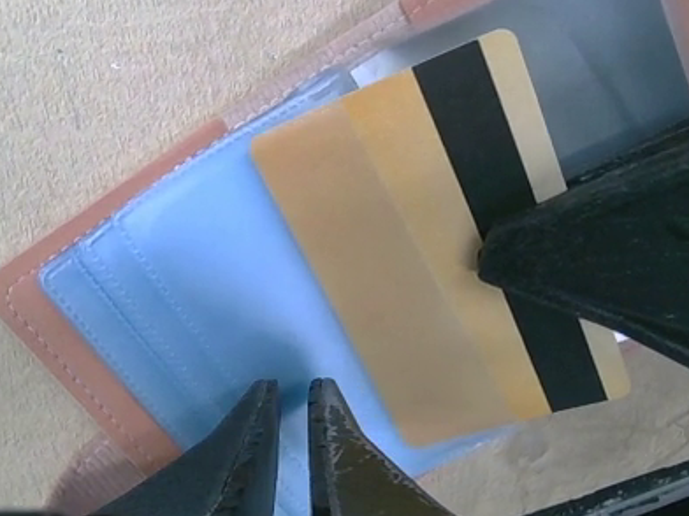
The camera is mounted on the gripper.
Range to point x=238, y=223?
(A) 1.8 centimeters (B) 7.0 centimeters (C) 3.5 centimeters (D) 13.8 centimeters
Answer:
(D) 13.8 centimeters
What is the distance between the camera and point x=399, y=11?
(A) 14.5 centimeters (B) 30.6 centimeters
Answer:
(A) 14.5 centimeters
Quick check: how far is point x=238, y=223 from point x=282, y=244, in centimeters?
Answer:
1.0 centimeters
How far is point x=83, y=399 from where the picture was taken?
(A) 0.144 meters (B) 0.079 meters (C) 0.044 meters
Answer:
(A) 0.144 meters
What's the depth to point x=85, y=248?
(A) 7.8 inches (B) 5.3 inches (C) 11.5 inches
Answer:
(B) 5.3 inches
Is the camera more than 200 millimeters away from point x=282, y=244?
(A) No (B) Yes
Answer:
(A) No
